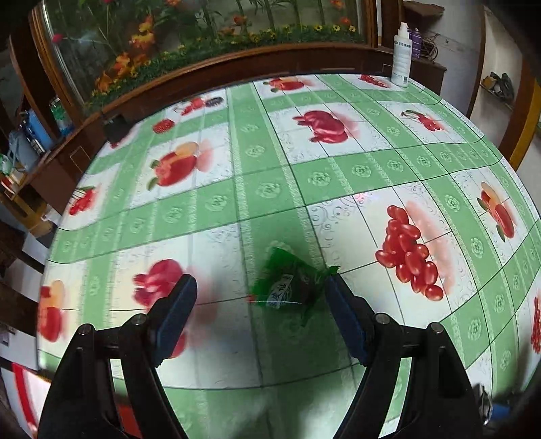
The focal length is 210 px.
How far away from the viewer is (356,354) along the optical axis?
6.6 centimetres

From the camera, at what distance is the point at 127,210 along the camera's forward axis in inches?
8.73

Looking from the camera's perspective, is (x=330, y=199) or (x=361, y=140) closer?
(x=330, y=199)

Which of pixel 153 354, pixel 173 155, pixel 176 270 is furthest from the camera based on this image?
pixel 173 155

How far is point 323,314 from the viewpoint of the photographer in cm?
12.8

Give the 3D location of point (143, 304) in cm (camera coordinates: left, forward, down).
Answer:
(10.2, 15.1, 7.3)

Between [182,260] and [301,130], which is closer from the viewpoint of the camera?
[182,260]

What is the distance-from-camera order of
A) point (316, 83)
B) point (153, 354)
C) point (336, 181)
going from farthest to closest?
point (316, 83)
point (336, 181)
point (153, 354)

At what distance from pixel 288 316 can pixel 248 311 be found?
0.095 ft

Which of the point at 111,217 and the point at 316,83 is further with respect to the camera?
the point at 316,83

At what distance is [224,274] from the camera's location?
158 millimetres

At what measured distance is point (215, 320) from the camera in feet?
0.45

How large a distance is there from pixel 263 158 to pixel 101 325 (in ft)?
0.82

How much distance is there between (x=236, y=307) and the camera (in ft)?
0.46

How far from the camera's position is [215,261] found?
0.542ft

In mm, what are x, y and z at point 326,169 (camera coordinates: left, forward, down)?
(-69, 203, -54)

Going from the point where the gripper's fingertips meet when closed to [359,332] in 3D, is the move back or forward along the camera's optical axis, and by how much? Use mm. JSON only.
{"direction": "back", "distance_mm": 64}

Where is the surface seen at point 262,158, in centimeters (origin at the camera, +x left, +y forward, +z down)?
(-0.3, 22.7, -7.0)

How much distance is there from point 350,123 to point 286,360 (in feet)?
0.94

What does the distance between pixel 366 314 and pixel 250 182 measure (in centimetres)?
16.7

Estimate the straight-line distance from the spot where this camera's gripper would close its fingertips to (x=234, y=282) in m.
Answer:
0.03

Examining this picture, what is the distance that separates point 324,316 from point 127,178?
30.8cm

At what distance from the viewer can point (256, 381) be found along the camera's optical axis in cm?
10.9

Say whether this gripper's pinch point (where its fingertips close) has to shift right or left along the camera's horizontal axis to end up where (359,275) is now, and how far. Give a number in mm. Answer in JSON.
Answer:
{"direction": "right", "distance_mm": 74}

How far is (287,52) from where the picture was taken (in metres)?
0.79

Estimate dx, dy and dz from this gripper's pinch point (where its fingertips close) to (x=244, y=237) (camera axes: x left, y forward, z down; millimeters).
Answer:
(12, 43, -21)

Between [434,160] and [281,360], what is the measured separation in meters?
0.28
